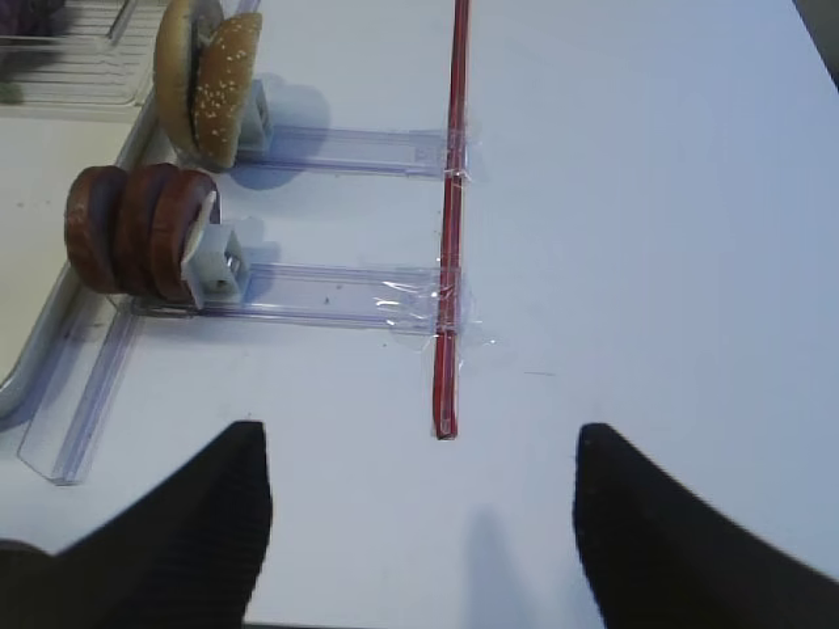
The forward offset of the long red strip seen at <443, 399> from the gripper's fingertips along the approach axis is 17.1 cm.
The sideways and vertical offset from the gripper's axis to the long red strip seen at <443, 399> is 1.1 cm right and 8.8 cm down.
